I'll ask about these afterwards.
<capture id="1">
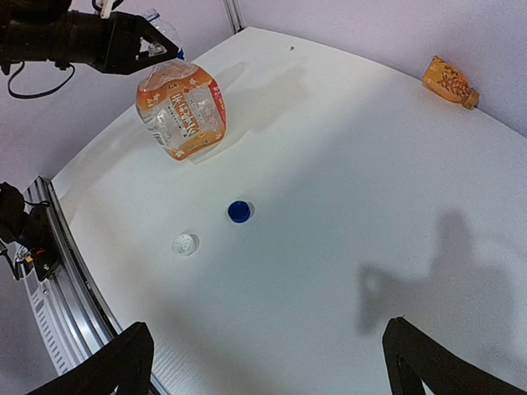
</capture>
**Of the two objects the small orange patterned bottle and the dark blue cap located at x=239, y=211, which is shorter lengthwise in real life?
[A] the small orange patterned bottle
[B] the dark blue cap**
[B]

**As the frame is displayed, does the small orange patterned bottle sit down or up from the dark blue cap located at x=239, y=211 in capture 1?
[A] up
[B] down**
[A]

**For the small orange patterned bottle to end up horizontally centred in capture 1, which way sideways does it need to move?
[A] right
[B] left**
[B]

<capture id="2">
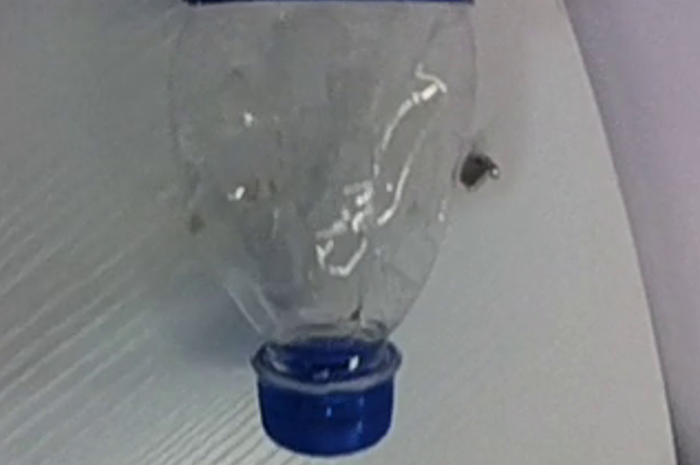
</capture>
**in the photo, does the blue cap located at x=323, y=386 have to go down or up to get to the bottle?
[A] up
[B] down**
[A]

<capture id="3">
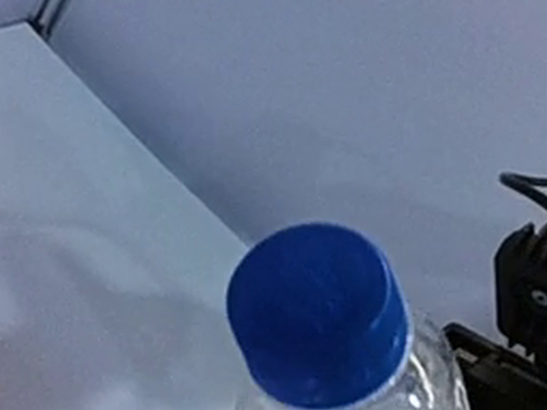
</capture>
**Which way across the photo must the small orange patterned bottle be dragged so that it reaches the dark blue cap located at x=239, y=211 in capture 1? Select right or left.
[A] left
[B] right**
[A]

